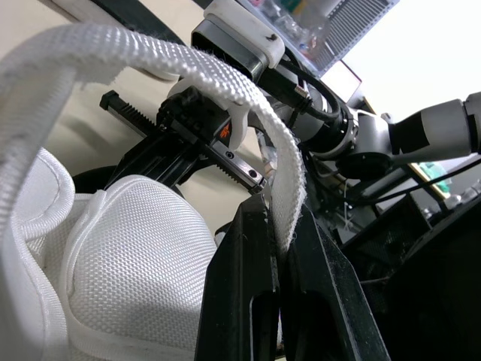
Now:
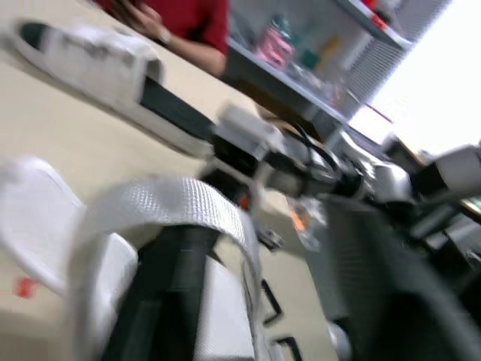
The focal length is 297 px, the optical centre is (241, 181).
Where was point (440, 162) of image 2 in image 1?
[425, 113]
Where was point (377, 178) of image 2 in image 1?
[360, 126]
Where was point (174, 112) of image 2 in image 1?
[136, 18]
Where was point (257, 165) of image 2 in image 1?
hidden
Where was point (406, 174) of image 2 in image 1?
[387, 125]
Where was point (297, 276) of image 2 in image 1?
hidden
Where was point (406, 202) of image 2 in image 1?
[385, 154]
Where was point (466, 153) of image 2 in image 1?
[453, 105]
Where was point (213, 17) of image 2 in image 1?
out of view
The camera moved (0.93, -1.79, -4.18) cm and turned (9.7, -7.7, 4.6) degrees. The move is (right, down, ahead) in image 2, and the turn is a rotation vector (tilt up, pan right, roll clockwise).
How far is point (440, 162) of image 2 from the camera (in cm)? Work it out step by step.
In image 1: (425, 113)
Lens distortion: small
Without the rotation = (425, 113) rotated by (-9.7, 7.7, -4.6) degrees = (474, 143)
Shift in x = 474 − 440 = 34 px
Pixels from centre = 474 − 241 = 233 px
Depth = (focal length × move right − pixels from centre × move ahead) ÷ shift = (297 × 0.93 − 233 × (-4.18)) ÷ 34 = (276.21 − (-973.94)) ÷ 34 = 1250.15 ÷ 34 = 36.8 cm
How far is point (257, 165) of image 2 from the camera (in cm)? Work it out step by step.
In image 1: hidden, so can't triangulate
Estimated depth ≈ 22.1 cm
